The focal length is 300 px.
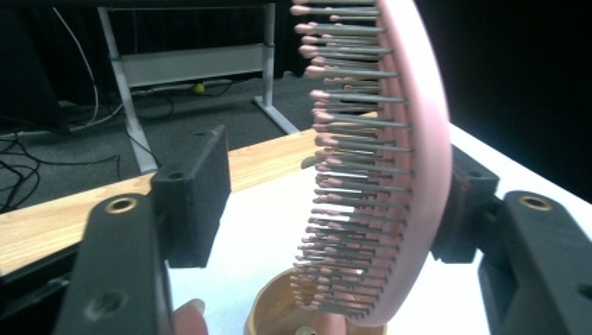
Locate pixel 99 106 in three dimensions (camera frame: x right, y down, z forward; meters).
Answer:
(-1.035, -0.323, 1.583)

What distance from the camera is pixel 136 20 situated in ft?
4.53

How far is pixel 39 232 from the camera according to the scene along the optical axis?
0.29m

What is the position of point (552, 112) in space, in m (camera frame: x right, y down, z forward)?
(0.797, -0.174, 0.937)

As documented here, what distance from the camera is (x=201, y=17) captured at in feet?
4.99

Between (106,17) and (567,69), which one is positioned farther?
(106,17)

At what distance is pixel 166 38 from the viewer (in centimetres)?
149.8

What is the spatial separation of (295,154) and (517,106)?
3.160 feet

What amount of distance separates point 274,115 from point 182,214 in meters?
1.74

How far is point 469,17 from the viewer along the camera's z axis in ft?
3.53

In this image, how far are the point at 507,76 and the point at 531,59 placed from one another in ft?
0.26

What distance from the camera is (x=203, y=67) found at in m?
1.56

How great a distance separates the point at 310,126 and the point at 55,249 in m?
1.58

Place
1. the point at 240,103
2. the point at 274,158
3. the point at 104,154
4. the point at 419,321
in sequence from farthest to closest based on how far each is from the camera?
the point at 240,103, the point at 104,154, the point at 274,158, the point at 419,321

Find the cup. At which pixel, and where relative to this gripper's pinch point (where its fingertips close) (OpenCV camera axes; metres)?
(279, 314), offset (-0.015, 0.094, 0.077)

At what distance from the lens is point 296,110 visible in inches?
75.43

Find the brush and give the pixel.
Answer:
[411, 159]

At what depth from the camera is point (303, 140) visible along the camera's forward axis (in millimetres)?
465

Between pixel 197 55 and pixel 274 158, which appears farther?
pixel 197 55
